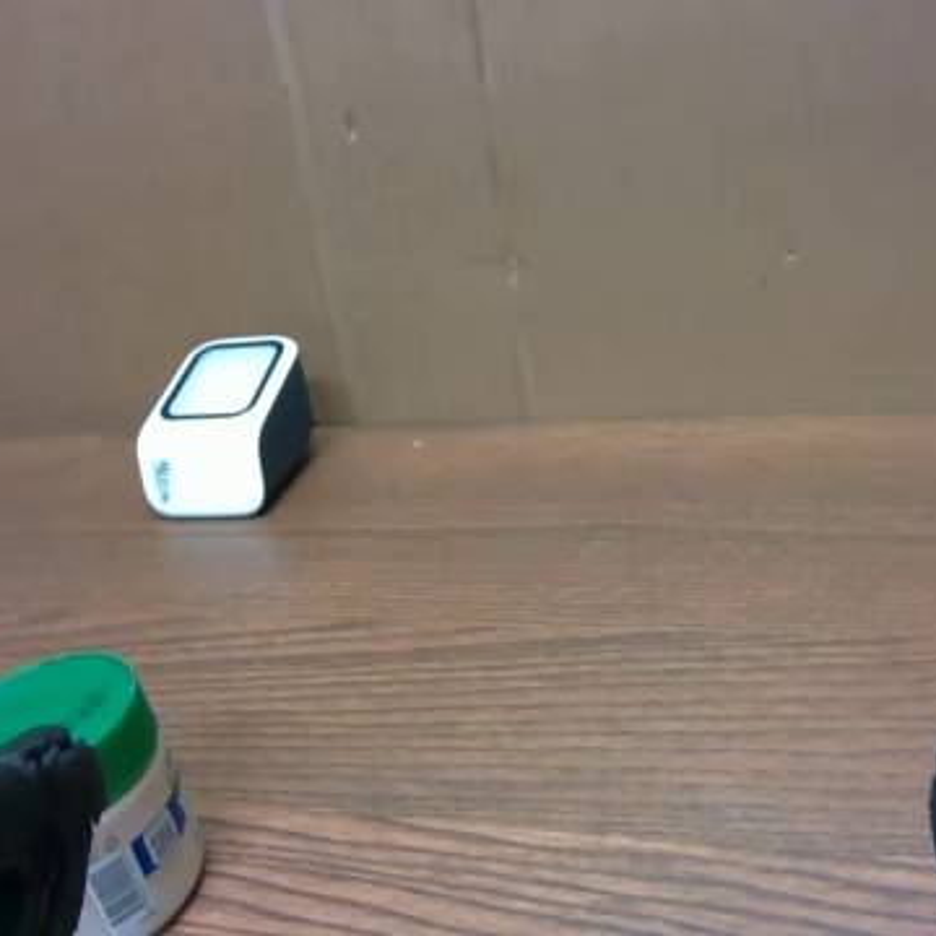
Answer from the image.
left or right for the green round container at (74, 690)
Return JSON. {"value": "left"}
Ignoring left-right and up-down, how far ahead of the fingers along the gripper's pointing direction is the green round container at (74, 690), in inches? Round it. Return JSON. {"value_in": 6}
